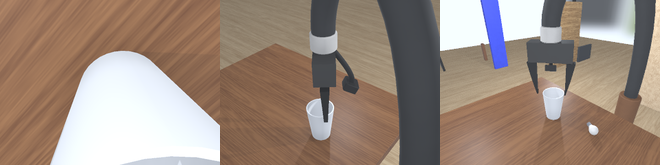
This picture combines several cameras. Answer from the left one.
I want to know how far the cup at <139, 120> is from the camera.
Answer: 0.072 meters, roughly.
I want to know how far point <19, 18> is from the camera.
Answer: 0.144 meters, roughly.
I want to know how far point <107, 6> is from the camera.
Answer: 0.145 meters, roughly.
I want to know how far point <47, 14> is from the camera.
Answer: 0.144 meters, roughly.
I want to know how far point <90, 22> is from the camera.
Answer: 0.148 meters, roughly.
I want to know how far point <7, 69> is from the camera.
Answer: 0.156 meters, roughly.
